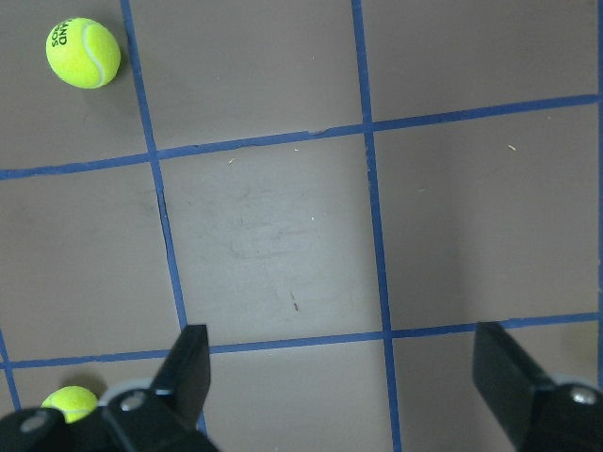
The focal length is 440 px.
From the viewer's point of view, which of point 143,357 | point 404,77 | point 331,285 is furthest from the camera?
point 143,357

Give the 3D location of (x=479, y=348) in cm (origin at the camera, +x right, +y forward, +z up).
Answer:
(5.4, 14.0, -4.0)

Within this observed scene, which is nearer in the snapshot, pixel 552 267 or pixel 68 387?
pixel 552 267

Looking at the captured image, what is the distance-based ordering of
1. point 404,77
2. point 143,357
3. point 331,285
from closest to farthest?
point 404,77, point 331,285, point 143,357

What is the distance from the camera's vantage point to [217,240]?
1.657 feet

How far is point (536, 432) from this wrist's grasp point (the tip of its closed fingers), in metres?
0.083

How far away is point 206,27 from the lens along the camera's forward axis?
18.12 inches

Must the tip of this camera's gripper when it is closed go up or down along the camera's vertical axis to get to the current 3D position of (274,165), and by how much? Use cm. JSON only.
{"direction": "up", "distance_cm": 10.4}

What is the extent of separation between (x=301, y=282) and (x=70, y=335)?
29.7cm

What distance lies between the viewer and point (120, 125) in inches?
19.17

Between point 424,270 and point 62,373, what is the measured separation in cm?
46.4

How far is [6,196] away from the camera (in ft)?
1.682

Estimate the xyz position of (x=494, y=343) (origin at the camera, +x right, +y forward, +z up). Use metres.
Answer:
(0.054, 0.128, -0.035)

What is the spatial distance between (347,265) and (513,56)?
0.277 m

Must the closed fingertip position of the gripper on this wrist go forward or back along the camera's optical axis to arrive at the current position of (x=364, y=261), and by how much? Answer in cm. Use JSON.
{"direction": "forward", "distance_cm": 33.9}

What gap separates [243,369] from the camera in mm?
535

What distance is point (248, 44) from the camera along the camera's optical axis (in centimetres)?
46.1

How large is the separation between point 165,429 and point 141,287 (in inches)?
18.54

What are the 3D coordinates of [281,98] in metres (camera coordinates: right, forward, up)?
(-0.030, 0.469, 0.134)

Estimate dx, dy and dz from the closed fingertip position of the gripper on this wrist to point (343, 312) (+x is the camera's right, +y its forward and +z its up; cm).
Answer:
(2.8, 35.2, -6.3)

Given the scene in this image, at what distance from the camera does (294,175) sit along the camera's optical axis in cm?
48.4

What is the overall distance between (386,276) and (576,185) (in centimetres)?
22.2

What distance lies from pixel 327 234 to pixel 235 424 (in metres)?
0.269

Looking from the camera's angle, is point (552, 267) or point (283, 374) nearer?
point (552, 267)

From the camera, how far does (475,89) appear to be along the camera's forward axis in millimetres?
454

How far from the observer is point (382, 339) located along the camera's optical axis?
1.688ft

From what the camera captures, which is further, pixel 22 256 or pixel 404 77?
pixel 22 256
